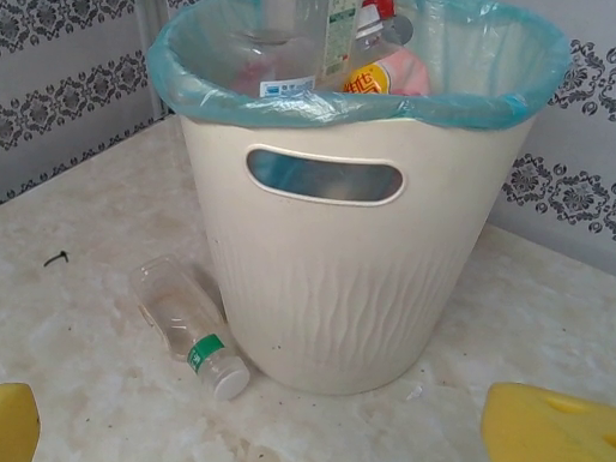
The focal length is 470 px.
**Question:** Would you say the green label seen at (207, 343) is left or right of the gripper?
**Answer:** left

**Question:** What is the forward (approach-axis) distance from the jaw tips to the bin seen at (336, 286)? In millimetres, please.
**Answer:** ~206 mm

**Question:** Is the bottle seen at (189, 324) right of the gripper or left of it?
**Answer:** left

**Question:** Where does the bin seen at (336, 286) sit, left or right, with respect to the gripper?
**Answer:** right

**Question:** How far ahead along the tool axis is the bottle seen at (189, 324) from the TCP? In millimetres, please.
**Answer:** ~307 mm

**Question:** If the gripper moves 400 mm in the direction it points, is it still short of the green label seen at (207, 343), or not?
**Answer:** no

